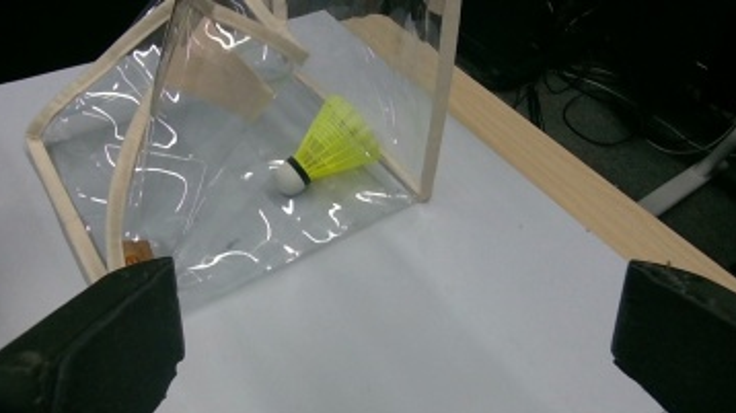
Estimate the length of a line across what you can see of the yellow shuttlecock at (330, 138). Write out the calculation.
True size: about 8.8 cm
Endpoints: (270, 164), (364, 124)
Size in the image = sqrt((364 - 270)^2 + (164 - 124)^2) = 102 px
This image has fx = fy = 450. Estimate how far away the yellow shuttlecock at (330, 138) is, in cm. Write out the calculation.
Distance from the camera = focal length * true size / size in the image = 450 * 8.8 / 102 = 38.8 cm
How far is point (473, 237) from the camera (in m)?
0.356
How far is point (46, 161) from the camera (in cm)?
34.1
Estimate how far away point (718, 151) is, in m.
1.309
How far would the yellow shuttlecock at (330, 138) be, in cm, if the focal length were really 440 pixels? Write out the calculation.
Distance from the camera = focal length * true size / size in the image = 440 * 8.8 / 102 = 38.0 cm
